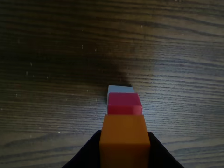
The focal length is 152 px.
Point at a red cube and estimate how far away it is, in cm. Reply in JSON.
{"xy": [125, 103], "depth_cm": 11.0}
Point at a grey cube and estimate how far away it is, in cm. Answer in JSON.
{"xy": [118, 88], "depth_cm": 15.4}
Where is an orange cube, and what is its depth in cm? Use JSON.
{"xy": [125, 147], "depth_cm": 7.5}
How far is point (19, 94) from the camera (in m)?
0.157
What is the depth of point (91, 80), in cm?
15.6
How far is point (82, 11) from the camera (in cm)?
13.8
